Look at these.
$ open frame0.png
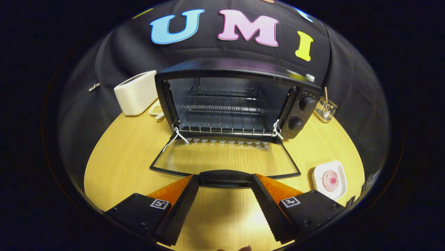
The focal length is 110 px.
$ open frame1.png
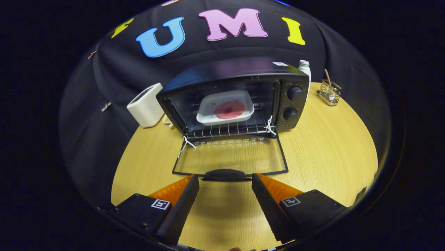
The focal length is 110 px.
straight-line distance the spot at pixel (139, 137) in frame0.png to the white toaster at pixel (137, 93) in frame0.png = 195 mm.
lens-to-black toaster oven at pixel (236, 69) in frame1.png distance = 214 mm.
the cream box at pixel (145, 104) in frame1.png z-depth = 390 mm.
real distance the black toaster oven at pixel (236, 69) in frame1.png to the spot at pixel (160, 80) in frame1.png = 638 mm.
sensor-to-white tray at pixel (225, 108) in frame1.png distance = 304 mm.
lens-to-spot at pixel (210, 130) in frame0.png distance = 271 mm.
